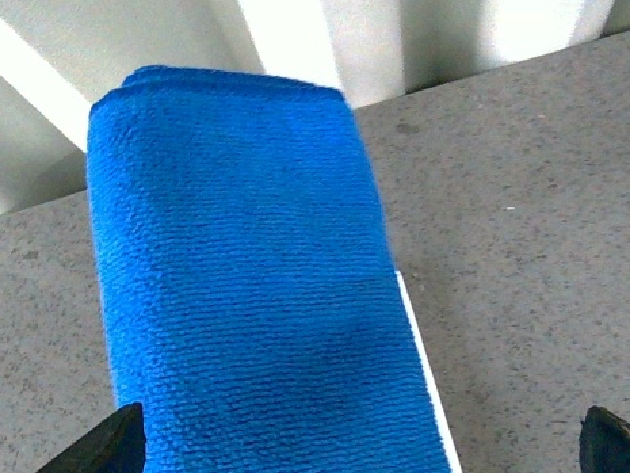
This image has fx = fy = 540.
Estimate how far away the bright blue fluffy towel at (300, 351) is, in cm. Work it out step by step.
Real span ≈ 9.8 cm
Edge pixels: (111, 377), (419, 336)
Span in pixels = √((419 − 111)² + (377 − 336)²) = 311 px
Depth = focal length × real span ÷ span in pixels = 540 × 9.8 ÷ 311 = 17.0 cm
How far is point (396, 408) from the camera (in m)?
0.17
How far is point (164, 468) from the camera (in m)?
0.15
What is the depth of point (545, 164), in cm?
33.2
